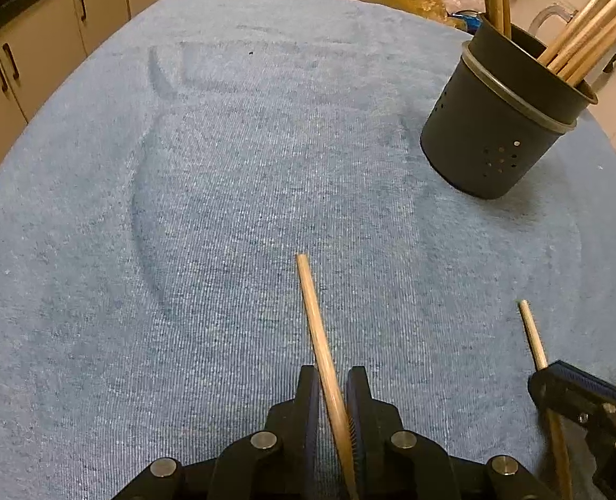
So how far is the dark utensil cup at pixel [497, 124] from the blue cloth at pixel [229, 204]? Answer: 14.7 centimeters
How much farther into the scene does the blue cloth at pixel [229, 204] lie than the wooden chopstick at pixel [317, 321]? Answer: 2.7 centimeters
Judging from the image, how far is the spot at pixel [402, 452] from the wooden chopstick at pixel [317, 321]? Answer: 7.2 centimeters
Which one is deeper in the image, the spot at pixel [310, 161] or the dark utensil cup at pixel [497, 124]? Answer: the spot at pixel [310, 161]
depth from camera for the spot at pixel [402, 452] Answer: 6.6 centimeters
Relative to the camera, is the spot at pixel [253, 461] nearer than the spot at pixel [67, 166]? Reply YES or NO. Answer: YES
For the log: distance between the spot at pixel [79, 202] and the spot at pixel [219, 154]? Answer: 8.7 centimeters
